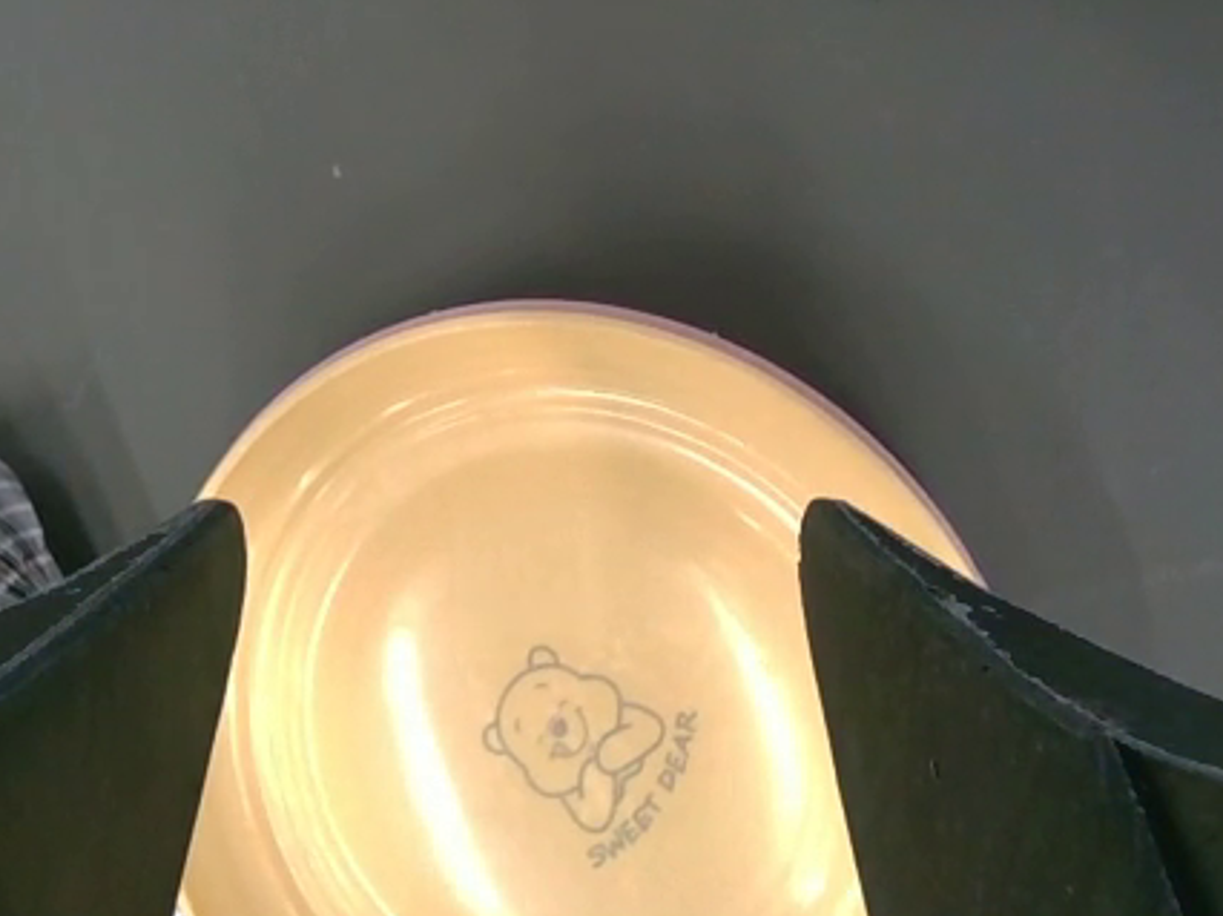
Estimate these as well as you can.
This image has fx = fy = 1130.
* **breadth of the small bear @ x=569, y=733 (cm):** 3.4
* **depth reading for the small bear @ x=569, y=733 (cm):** 25.6
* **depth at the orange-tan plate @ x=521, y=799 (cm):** 26.1
